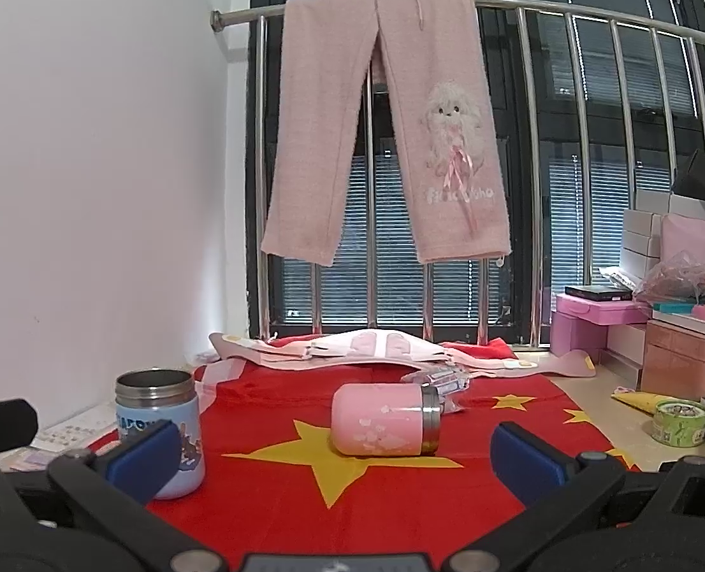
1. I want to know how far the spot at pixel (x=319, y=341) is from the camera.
40.1 in.
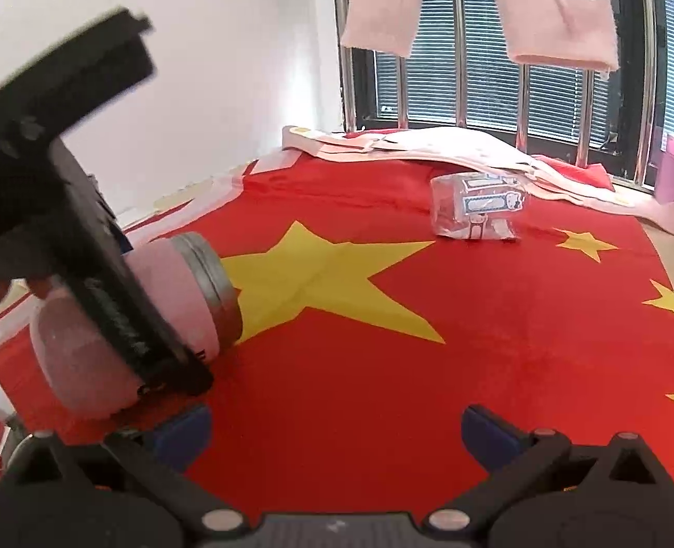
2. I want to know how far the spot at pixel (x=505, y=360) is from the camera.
8.6 in.
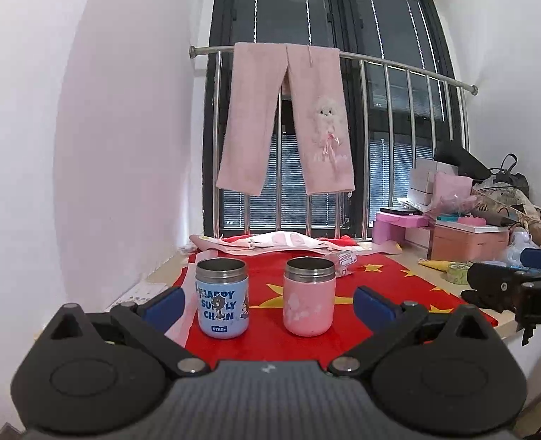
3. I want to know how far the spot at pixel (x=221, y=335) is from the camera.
14.6 in.
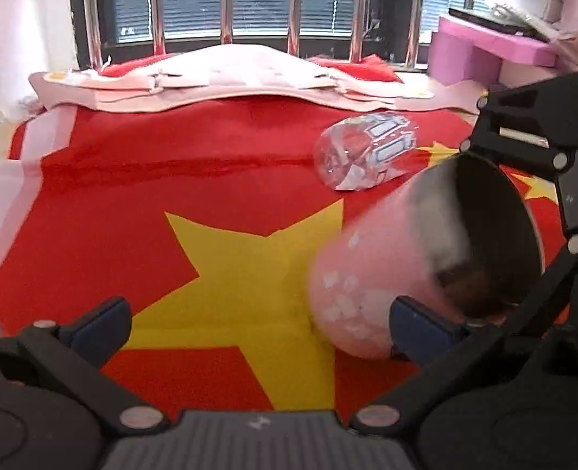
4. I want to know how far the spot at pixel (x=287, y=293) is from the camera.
11.0 in.
